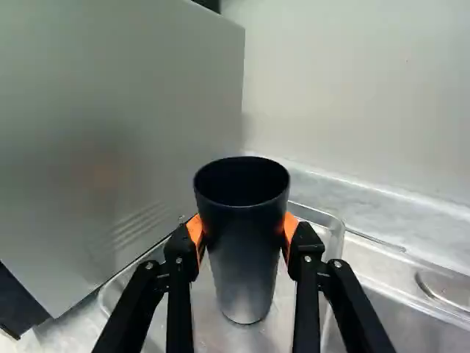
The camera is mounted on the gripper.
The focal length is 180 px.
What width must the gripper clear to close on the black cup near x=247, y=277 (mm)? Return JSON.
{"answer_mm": 54}
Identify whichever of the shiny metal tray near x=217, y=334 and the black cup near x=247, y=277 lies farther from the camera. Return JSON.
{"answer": "shiny metal tray"}
